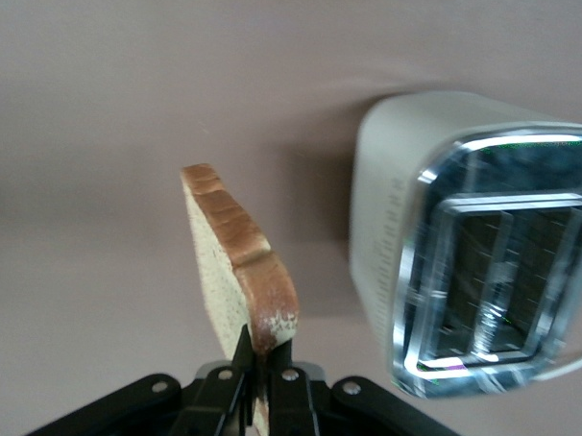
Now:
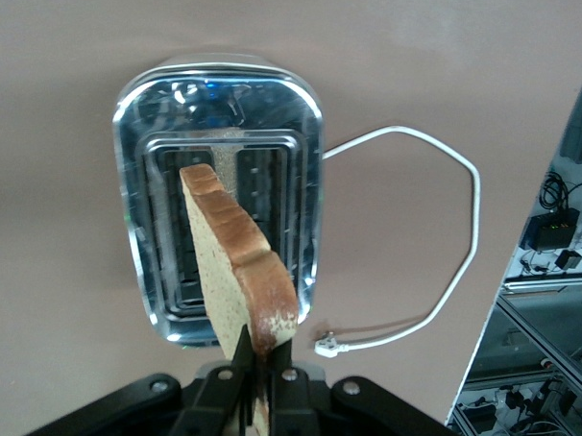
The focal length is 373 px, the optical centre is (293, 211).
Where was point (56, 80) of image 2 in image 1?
[270, 123]
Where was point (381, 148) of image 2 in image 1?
hidden
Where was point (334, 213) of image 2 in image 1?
hidden
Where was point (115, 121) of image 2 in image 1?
[422, 183]
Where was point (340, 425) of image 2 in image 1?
on the gripper
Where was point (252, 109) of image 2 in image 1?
[561, 170]
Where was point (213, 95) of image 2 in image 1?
[526, 158]
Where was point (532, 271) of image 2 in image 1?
out of view
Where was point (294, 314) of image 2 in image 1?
moved
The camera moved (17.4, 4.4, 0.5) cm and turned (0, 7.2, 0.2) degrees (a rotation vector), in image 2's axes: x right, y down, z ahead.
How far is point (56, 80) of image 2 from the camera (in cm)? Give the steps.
In image 1: (270, 123)
Lens distortion: small
Without the rotation = (270, 123) rotated by (0, -7.2, -0.2) degrees = (222, 122)
Parallax in x = 222 - 56 = 166 px
Pixels from centre = 222 - 293 = -71 px
Depth = (focal length · move right - pixels from centre · move ahead) / parallax = (373 · 17.4 - (-71) · 0.5) / 166 = (6490.2 - (-35.5)) / 166 = 6525.7 / 166 = 39.3 cm
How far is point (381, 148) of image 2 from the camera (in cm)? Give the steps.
In image 1: hidden, so can't triangulate
Depth ≈ 49.1 cm
